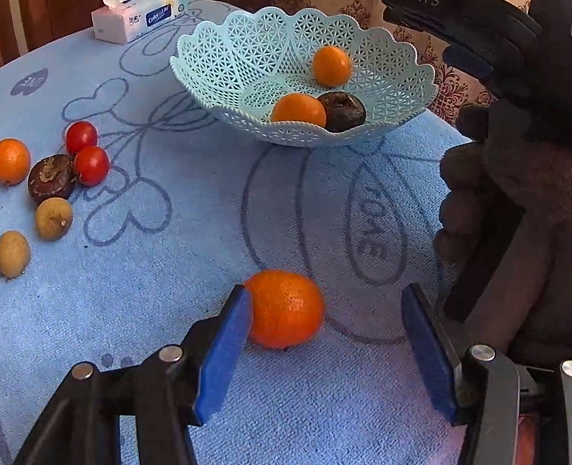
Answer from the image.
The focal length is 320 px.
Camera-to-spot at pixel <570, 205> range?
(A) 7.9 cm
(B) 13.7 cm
A
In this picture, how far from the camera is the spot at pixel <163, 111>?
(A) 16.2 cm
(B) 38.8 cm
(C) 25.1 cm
C
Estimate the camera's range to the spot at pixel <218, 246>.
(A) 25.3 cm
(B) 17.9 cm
B
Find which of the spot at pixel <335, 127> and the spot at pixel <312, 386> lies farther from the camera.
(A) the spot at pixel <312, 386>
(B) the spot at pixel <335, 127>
B
